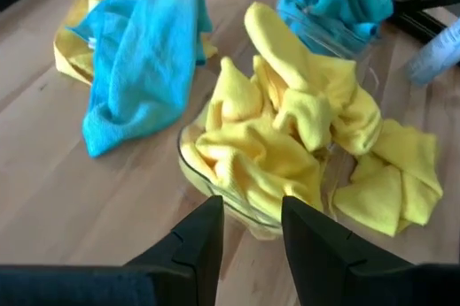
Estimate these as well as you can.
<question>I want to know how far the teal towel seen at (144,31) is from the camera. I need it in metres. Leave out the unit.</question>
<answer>0.359</answer>
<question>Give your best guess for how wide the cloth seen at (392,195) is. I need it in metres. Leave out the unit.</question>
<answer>0.122</answer>
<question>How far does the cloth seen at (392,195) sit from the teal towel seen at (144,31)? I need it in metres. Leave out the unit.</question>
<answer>0.397</answer>
